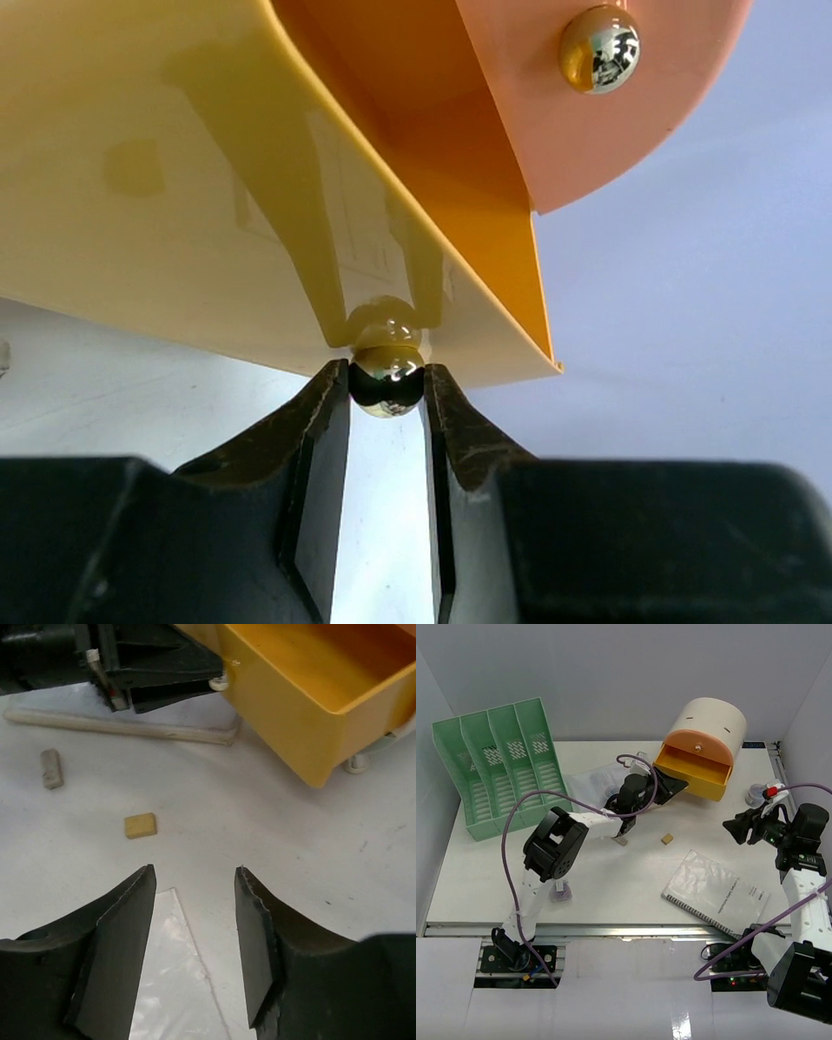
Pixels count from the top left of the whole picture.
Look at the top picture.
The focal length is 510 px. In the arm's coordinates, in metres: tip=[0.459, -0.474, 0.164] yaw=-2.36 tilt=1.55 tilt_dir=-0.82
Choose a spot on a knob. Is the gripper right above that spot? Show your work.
Knob: pixel (387, 375)
Where the gripper would land: (68, 441)
Offset right in the image ~ -0.006 m (measured parallel to the ground, though from here the point appears right of the landing spot)
Offset up in the image ~ -0.004 m
Image right, in the arm's axes = (cos(yaw), sin(yaw)) = (cos(-2.36), sin(-2.36)) = (-0.710, -0.704)
Image up, in the arm's axes = (-sin(yaw), cos(yaw)) = (0.704, -0.710)
Move = offset right * image right + offset up * image up = -0.006 * (-0.710, -0.704) + (-0.004) * (0.704, -0.710) = (0.001, 0.007) m
Goal = tip + move = (0.459, -0.474) + (0.001, 0.007) = (0.460, -0.467) m
Length of the move = sqrt(0.001**2 + 0.007**2) = 0.007 m
Lined up (within 0.02 m)? 0.007 < 0.02, so yes
